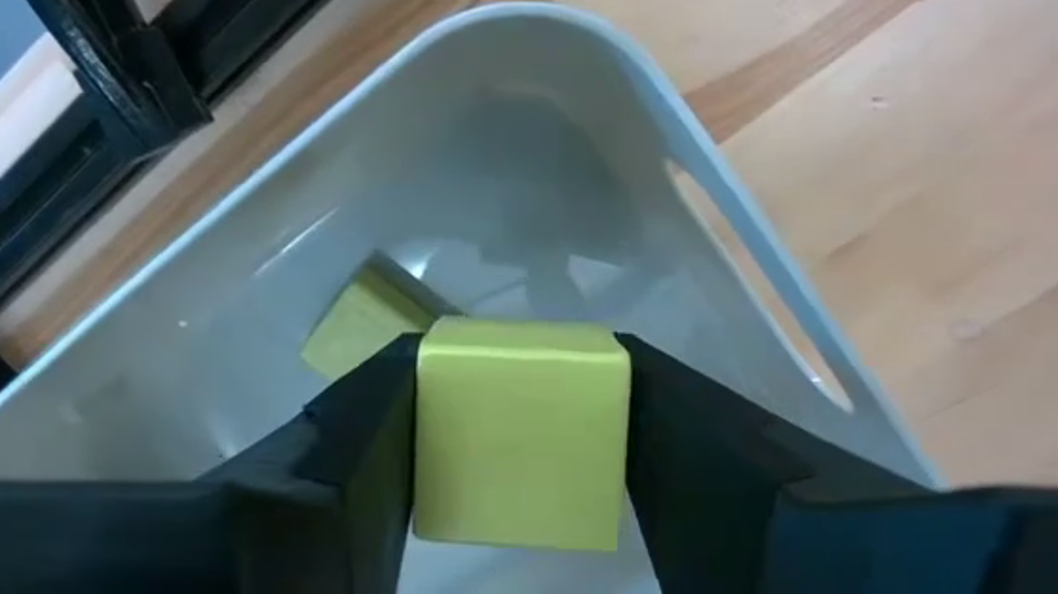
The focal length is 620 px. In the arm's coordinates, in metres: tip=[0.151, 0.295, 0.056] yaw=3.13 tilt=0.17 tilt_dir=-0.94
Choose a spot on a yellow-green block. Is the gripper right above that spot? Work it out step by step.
Yellow-green block: pixel (523, 388)
Spot straight below the gripper: (526, 365)
Gap right in the image ≈ 0.000 m
Gap up in the image ≈ 0.005 m (measured parallel to the ground, though from here the point appears below the landing spot)
Image right, in the arm's axes = (cos(yaw), sin(yaw)) = (cos(3.13), sin(3.13)) = (-1.000, 0.012)
Image up, in the arm's axes = (-sin(yaw), cos(yaw)) = (-0.012, -1.000)
Move = gap right · image right + gap up · image up = 0.000 · (-1.000, 0.012) + 0.005 · (-0.012, -1.000) = (0.000, -0.005) m
Target = tip + move = (0.151, 0.295) + (0.000, -0.005) = (0.151, 0.290) m
Length of the move = √(0.000² + (-0.005)²) = 0.005 m
Lined up (within 0.02 m)? 0.005 < 0.02, so yes
